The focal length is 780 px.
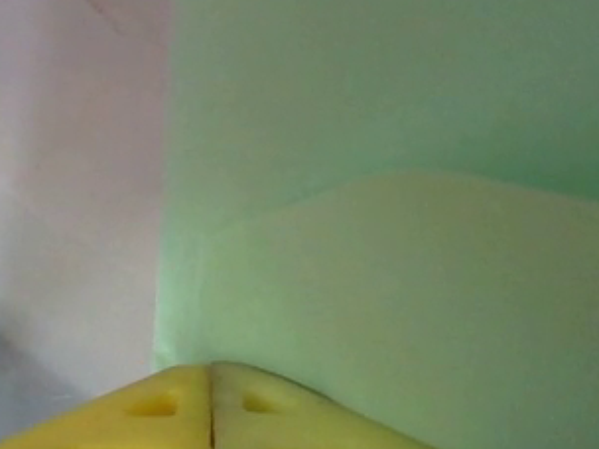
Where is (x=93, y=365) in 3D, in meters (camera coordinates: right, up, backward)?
(-0.031, -0.021, -0.116)

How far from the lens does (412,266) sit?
7.5cm

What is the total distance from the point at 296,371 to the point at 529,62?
4.4 centimetres

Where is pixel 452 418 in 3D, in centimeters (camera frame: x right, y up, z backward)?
(1.4, -1.8, -7.8)

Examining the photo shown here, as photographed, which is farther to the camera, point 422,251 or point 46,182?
point 46,182

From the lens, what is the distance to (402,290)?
0.08 metres

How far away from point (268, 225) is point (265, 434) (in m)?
0.02

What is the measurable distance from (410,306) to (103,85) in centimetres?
4.7

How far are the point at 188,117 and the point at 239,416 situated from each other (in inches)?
1.29

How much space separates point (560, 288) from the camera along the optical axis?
0.07 m

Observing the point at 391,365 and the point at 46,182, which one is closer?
the point at 391,365

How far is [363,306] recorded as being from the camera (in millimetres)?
80

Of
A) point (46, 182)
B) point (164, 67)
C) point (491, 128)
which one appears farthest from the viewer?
point (46, 182)

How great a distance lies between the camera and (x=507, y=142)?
65 mm

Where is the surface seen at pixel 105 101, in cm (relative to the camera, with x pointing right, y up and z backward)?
(-2.5, 1.6, -9.5)

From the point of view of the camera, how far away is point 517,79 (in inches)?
2.48

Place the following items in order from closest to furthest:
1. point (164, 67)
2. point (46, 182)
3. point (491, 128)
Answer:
point (491, 128) → point (164, 67) → point (46, 182)

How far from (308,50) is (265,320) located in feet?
0.10

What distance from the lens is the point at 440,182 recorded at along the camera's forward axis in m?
0.07

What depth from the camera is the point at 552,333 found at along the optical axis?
6.9 cm

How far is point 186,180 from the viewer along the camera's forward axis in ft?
0.30

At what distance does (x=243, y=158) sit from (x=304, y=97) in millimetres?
11

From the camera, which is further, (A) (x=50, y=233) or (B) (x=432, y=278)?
(A) (x=50, y=233)
